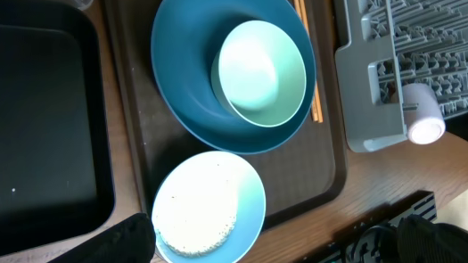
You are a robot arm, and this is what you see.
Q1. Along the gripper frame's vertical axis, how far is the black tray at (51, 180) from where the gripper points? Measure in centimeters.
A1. 7.7 down

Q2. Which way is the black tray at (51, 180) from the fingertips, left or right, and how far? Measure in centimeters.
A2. 19.3 left

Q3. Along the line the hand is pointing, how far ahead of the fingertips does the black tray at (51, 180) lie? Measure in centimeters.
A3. 12.9

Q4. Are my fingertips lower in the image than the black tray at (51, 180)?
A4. yes

